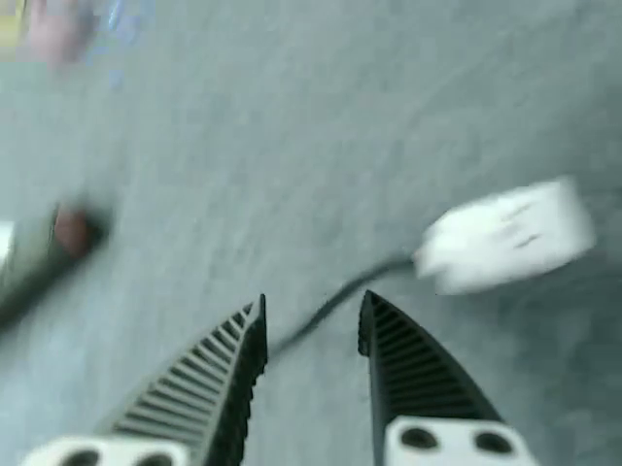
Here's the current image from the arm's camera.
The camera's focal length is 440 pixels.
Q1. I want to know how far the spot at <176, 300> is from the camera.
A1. 25.3 centimeters

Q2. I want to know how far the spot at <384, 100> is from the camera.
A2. 22.1 centimeters

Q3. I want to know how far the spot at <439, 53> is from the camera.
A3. 21.4 centimeters

